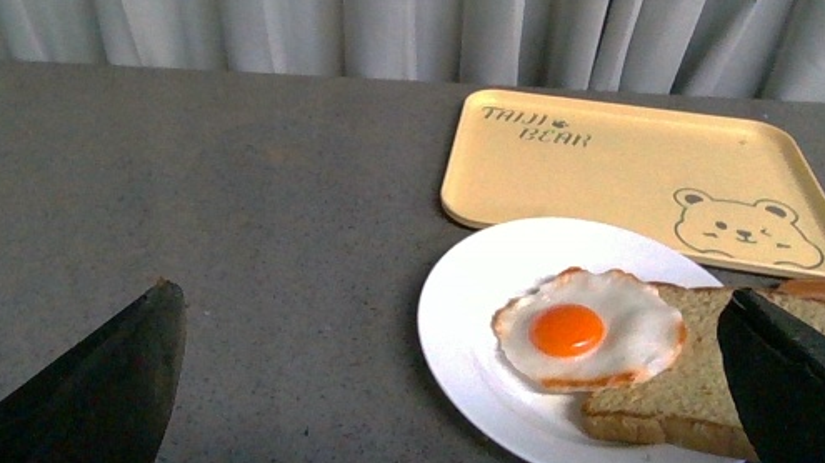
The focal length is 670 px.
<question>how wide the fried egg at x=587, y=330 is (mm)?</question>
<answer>approximately 105mm</answer>
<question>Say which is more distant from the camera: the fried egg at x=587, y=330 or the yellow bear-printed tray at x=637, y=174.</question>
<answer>the yellow bear-printed tray</answer>
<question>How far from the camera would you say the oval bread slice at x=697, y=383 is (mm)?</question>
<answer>approximately 338mm</answer>
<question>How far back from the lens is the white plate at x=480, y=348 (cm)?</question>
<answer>approximately 40.0cm</answer>
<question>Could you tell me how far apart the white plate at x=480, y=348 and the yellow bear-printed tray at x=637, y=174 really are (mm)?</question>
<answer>approximately 264mm</answer>
